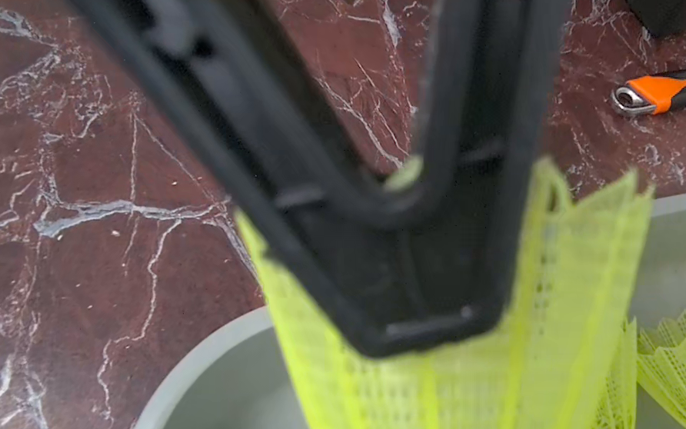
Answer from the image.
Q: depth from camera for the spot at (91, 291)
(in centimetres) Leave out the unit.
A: 26.8
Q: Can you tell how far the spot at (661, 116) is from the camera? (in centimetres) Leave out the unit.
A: 34.3
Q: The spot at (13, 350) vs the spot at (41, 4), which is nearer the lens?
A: spot at (13, 350)
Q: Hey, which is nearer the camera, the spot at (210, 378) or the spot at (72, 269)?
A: spot at (210, 378)
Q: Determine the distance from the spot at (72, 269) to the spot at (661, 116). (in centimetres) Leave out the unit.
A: 37.2
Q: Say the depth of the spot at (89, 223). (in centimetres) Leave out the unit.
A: 28.5
